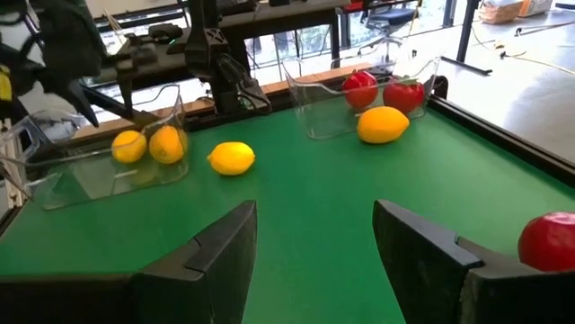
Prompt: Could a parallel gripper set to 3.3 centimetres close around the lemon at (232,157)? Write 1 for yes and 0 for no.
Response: 0

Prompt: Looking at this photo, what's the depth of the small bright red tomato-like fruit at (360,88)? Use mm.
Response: Around 487 millimetres.

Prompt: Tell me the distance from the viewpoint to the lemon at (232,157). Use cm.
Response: Around 43.0 centimetres.

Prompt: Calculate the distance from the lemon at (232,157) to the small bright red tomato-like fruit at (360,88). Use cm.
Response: That's roughly 24.2 centimetres.

